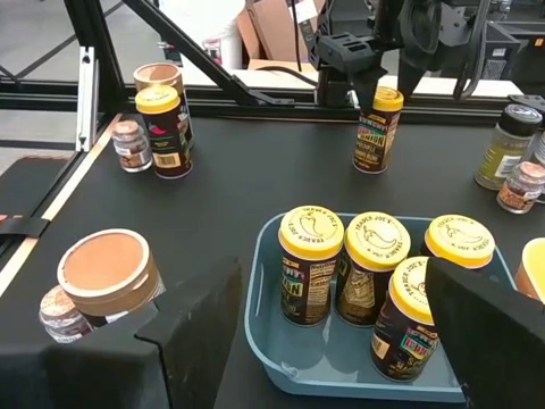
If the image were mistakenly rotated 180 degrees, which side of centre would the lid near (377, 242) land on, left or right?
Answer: Left.
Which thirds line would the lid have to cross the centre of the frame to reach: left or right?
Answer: Left.
